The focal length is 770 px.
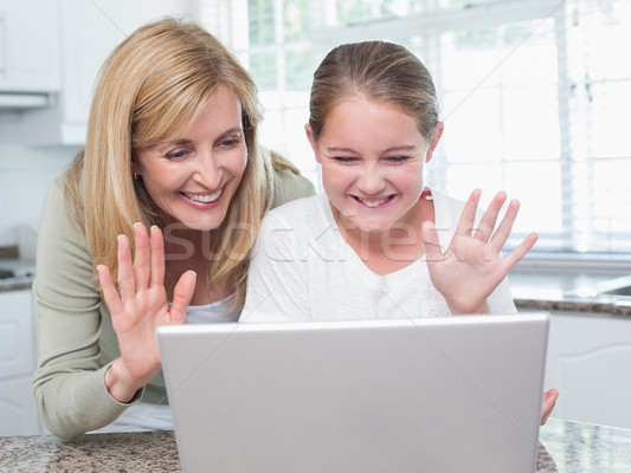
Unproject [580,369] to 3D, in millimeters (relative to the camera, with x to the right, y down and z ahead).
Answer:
(717, 360, 2058)

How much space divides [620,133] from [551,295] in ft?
2.48

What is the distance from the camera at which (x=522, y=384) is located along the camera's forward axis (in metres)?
0.70

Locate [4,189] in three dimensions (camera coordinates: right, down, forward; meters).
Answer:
(-1.28, -0.19, 3.17)

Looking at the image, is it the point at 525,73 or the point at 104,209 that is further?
the point at 525,73

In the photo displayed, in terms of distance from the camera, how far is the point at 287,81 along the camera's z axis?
11.3 feet

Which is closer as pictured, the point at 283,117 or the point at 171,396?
the point at 171,396

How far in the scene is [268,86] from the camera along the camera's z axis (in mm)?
3513

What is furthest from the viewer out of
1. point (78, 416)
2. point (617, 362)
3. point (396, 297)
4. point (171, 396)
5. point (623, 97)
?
point (623, 97)

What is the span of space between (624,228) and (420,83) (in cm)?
157

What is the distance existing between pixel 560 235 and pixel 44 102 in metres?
2.02

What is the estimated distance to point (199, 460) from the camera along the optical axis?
2.46 feet

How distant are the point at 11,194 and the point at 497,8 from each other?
208 cm

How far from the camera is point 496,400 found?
2.32 ft

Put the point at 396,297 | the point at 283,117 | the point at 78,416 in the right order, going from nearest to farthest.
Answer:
the point at 78,416
the point at 396,297
the point at 283,117

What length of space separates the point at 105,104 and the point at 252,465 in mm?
782

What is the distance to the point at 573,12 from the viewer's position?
103 inches

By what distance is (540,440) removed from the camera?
99 cm

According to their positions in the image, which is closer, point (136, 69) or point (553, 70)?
point (136, 69)

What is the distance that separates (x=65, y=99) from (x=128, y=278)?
215 centimetres

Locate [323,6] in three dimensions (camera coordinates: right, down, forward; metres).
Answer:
(0.04, -0.98, 3.26)

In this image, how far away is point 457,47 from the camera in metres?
2.91

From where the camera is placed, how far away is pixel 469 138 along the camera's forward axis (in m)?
2.89
